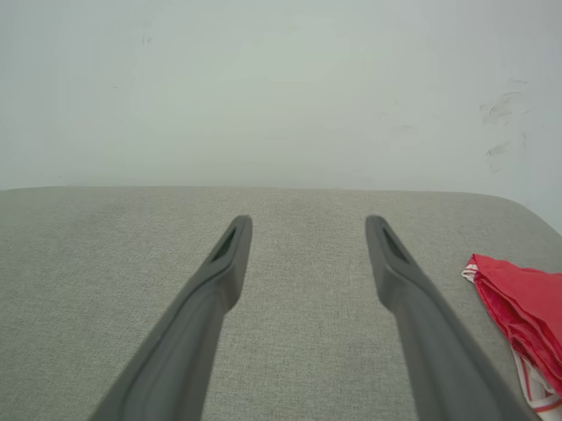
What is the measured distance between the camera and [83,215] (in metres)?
0.478

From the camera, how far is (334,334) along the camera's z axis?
25.9cm

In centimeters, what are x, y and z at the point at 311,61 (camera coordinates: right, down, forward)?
(6.0, -29.9, 56.3)

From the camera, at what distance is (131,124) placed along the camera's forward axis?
708 millimetres

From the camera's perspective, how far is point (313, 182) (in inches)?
27.57

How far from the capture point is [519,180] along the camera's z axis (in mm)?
599

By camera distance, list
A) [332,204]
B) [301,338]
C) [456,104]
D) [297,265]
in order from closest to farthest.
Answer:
[301,338] → [297,265] → [332,204] → [456,104]

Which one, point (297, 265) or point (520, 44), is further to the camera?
point (520, 44)

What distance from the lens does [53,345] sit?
27.5cm

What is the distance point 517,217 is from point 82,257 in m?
0.623

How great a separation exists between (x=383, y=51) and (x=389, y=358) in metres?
0.534

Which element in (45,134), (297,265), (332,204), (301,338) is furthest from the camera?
(45,134)

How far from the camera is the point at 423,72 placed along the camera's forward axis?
1.747 ft

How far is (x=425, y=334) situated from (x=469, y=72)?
0.634 meters

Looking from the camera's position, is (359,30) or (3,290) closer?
(3,290)

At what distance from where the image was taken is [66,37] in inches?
24.72

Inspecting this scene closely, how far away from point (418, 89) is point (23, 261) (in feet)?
2.311

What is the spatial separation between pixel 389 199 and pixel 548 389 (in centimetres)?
31.5

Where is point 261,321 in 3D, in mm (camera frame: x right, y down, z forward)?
(-19, 106, 276)

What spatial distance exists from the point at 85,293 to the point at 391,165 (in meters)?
0.600

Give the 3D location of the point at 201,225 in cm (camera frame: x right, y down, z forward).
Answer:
(-11.3, 2.2, 42.0)

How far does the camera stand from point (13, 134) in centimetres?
79.3

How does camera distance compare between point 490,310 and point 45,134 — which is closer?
point 490,310
